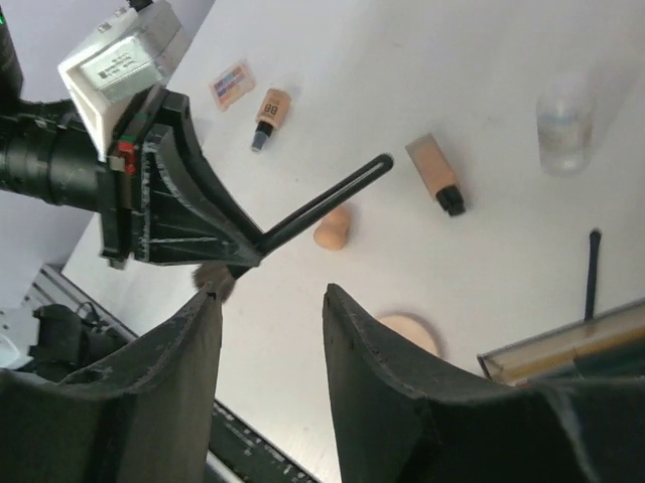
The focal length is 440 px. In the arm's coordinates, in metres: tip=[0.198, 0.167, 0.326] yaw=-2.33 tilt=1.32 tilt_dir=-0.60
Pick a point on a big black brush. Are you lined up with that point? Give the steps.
Big black brush: at (286, 230)
Where the gripper would land, going straight down: (455, 371)
Error right in the picture: about -0.055 m
Error up in the picture: about 0.074 m
Picture right, in the arm's axes = (cos(yaw), sin(yaw)) = (cos(-2.33), sin(-2.33)) = (-0.688, -0.725)
Picture up, in the arm's axes = (-sin(yaw), cos(yaw)) = (0.725, -0.688)
Move = error right * picture right + error up * picture up = -0.055 * (-0.688, -0.725) + 0.074 * (0.725, -0.688) = (0.091, -0.011) m
Target = tip + move = (0.198, 0.167) + (0.091, -0.011) = (0.289, 0.156) m
Distance to move = sqrt(0.091^2 + (-0.011)^2) = 0.092 m
Lined up (within 0.02 m)? 0.092 >= 0.02, so no
